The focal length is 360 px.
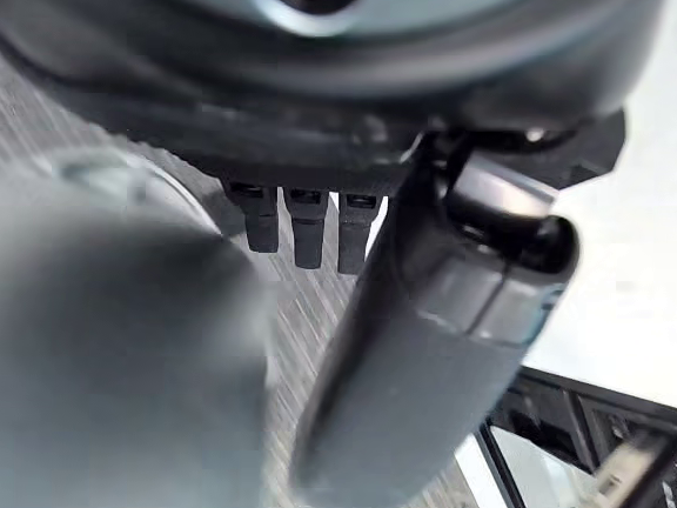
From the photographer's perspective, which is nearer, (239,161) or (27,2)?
(27,2)

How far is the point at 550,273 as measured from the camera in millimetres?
51

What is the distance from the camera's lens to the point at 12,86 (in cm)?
53.0

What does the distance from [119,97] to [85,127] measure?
62.1 centimetres

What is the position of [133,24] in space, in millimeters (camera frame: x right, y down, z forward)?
(-23, -26, 45)

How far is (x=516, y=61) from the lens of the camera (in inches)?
1.68

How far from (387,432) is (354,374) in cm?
1.3

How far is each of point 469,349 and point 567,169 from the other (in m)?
0.03

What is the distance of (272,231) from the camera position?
15.1 centimetres

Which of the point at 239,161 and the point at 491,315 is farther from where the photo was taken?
the point at 239,161

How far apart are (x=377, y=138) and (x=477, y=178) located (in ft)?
0.05

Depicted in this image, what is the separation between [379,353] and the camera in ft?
0.19

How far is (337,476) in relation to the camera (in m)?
0.07

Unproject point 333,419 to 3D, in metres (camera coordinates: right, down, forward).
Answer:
(-0.001, 0.032, 0.068)

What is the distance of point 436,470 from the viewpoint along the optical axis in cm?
6.8

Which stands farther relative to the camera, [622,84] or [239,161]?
[239,161]

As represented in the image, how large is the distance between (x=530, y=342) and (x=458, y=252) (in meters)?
0.02

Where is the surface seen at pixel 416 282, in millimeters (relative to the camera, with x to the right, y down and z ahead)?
(12, 4, 54)

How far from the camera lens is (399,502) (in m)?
0.07

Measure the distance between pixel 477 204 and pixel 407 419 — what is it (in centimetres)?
4.0

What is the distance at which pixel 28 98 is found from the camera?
53.6 cm
